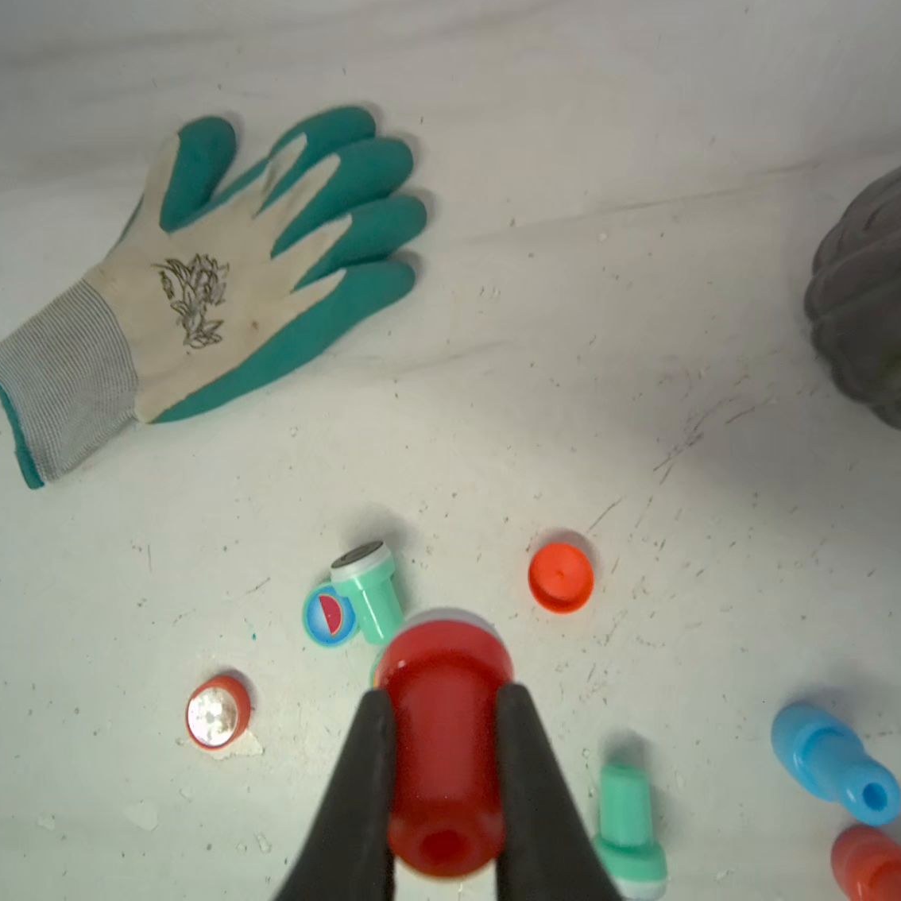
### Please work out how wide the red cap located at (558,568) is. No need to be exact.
3 cm

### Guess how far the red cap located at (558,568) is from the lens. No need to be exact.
23 cm

